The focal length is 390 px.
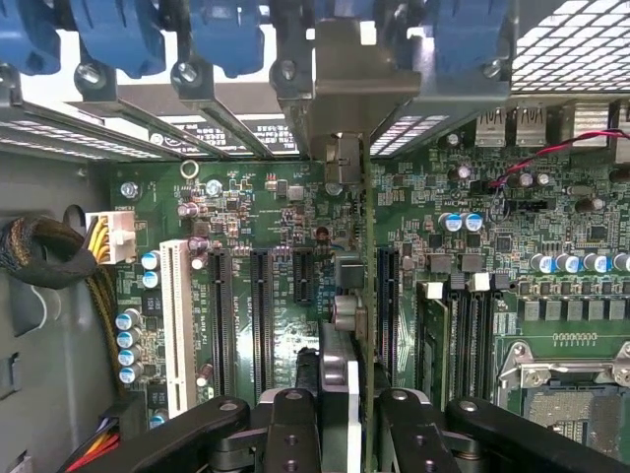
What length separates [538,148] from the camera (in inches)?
7.18

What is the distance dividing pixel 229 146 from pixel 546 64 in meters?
0.111

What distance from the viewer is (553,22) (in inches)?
3.50

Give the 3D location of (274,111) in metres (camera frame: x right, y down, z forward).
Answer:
(-0.010, -0.033, 0.099)

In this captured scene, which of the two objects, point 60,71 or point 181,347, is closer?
point 60,71

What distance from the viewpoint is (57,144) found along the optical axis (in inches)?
5.09

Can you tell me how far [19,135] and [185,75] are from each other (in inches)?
2.71

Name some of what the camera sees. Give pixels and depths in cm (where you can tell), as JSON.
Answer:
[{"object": "gpu", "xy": [353, 297]}, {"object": "motherboard", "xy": [551, 245], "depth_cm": 18.8}, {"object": "blue retention clips", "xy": [227, 38], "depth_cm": 6.8}]

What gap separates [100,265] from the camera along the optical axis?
0.180 metres

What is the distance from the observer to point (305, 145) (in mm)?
147

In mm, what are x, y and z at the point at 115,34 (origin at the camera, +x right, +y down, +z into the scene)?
(-34, -35, 66)

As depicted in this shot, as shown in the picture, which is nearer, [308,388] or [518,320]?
[308,388]

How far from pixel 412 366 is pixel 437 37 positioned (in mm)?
163

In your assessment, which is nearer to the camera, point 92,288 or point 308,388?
point 308,388

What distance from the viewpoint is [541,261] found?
180 millimetres

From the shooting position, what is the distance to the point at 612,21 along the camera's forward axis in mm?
89

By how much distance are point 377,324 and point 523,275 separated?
7.6 cm

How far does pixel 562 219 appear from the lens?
0.187 m
